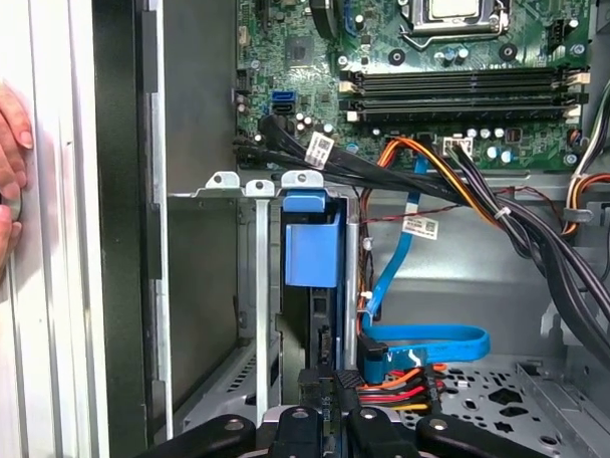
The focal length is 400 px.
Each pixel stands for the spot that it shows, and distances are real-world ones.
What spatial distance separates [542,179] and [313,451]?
27.5cm

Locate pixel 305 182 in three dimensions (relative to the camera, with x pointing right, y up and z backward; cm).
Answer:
(0.0, 1.9, -16.3)

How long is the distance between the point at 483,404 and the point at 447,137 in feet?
0.589

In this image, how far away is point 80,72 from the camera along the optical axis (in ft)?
1.155

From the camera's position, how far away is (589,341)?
18.2 cm

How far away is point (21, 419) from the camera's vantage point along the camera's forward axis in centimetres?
38.8

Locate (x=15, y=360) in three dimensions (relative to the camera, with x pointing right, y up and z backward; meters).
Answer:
(-0.287, -0.130, -0.386)

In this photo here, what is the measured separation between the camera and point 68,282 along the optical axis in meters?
0.370

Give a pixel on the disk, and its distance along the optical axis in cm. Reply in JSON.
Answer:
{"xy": [313, 251], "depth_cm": 16.5}

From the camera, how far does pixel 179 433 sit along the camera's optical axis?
185mm

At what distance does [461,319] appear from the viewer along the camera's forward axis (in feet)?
1.021

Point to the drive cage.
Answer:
(256, 290)

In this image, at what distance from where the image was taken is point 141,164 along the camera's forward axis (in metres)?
0.161

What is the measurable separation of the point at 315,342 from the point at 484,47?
0.238m

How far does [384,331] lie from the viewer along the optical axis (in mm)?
226

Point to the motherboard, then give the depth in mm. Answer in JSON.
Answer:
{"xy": [434, 78], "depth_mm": 280}

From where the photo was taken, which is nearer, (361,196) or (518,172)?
(361,196)

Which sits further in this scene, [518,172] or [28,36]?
[28,36]

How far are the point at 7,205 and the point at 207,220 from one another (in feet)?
0.754

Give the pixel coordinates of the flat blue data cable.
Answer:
(424, 341)

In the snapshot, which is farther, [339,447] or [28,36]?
[28,36]
